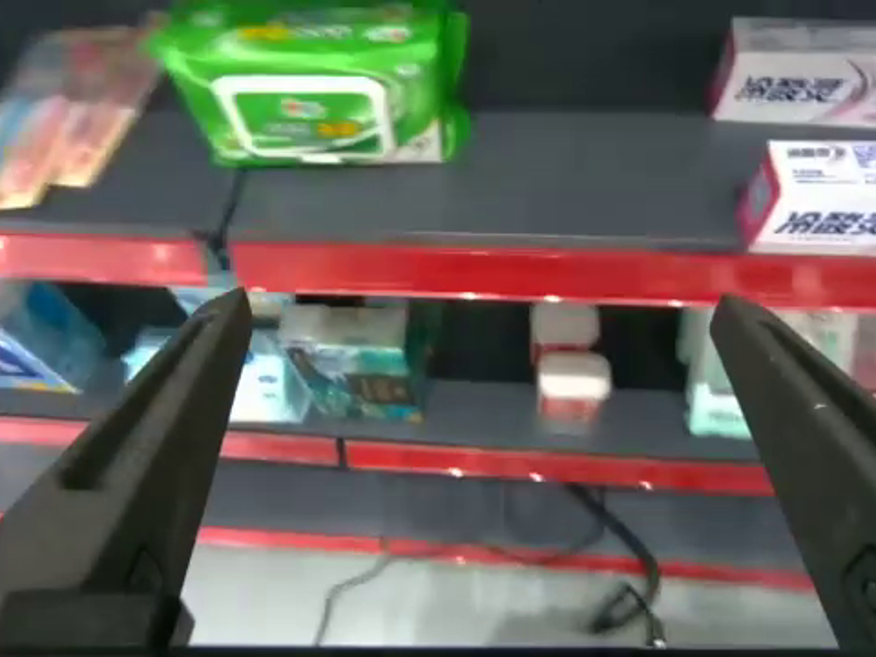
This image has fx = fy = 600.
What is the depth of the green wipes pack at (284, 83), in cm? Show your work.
Physical size: about 18.7 cm
Opposite edges: (176, 83), (455, 83)
Size in pixels = 455 - 176 = 279 px
Depth = focal length * physical size / size in pixels = 600 * 18.7 / 279 = 40.2 cm
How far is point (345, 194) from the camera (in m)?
0.443
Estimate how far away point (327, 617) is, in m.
1.101
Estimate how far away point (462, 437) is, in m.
0.762
